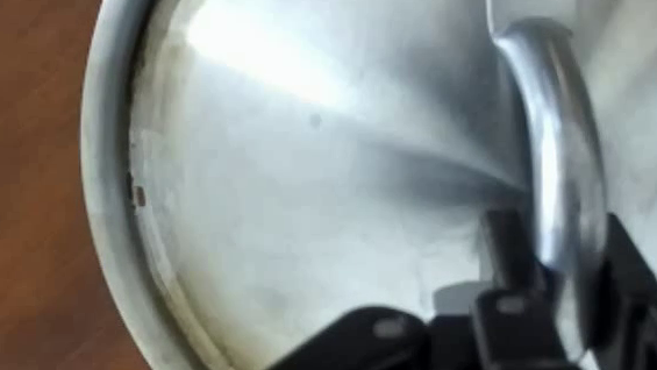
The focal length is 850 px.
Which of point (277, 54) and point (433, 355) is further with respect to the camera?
point (277, 54)

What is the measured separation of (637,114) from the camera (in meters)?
0.179

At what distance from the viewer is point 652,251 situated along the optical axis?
18.4cm

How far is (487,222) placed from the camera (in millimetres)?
159

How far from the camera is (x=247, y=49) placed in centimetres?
18.6

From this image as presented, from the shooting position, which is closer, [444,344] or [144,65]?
[444,344]

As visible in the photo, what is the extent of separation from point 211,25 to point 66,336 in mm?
140

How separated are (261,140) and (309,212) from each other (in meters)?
0.019

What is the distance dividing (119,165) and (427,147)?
0.069 metres

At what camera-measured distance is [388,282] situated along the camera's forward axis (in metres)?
0.192

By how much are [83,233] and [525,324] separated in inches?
7.14

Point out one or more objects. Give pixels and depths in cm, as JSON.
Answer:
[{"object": "lid", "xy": [348, 134], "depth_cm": 18.5}]

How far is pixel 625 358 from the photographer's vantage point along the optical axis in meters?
0.134

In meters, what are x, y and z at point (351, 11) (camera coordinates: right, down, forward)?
(0.005, -0.037, 0.180)

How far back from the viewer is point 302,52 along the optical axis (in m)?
0.183

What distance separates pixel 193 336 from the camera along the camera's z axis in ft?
0.668

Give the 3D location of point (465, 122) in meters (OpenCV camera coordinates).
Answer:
(0.029, -0.013, 0.180)

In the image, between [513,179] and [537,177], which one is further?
[513,179]
